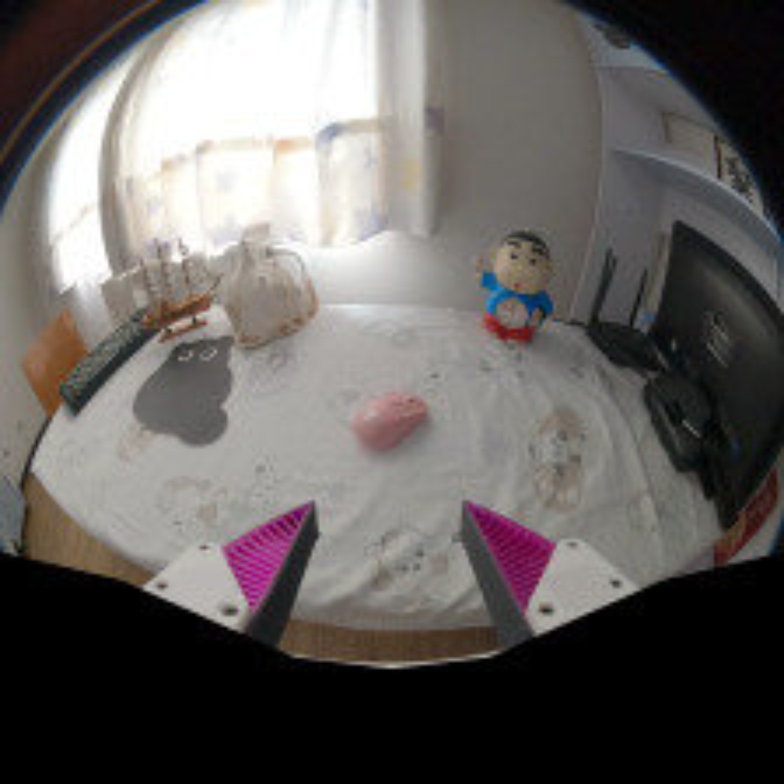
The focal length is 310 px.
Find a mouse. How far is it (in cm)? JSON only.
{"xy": [390, 418], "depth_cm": 39.2}
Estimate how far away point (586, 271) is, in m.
0.73
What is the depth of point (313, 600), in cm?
24.6
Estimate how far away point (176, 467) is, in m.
0.34
